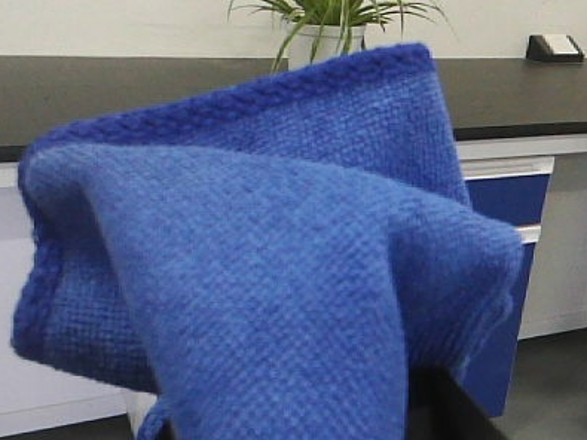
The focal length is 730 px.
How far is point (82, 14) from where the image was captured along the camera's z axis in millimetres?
1754

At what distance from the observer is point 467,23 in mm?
2144

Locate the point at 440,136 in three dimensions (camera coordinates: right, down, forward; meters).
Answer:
(0.024, -0.014, 0.117)

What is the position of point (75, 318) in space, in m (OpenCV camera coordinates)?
(-0.032, 0.015, 0.111)

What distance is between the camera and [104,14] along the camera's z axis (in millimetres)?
1773

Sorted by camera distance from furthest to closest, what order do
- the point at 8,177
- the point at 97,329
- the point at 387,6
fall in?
1. the point at 387,6
2. the point at 8,177
3. the point at 97,329

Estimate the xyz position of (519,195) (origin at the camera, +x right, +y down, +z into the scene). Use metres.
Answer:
(0.459, -0.050, 1.488)

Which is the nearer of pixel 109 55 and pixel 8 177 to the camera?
pixel 8 177

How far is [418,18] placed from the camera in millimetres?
2080

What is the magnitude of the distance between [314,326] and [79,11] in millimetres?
1805

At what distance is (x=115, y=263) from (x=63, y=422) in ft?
5.677

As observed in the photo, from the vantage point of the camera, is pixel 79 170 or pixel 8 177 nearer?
pixel 79 170

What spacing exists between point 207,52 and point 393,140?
6.066ft

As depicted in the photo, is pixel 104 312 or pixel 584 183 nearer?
pixel 104 312

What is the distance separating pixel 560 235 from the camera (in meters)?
2.114

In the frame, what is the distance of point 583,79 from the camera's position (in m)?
1.955

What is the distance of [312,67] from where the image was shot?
0.376 ft

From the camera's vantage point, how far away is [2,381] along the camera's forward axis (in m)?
1.601

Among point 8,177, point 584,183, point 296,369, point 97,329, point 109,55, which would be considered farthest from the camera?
point 584,183

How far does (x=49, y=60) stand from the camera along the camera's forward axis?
1.701 meters

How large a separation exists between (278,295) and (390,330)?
1.5 cm
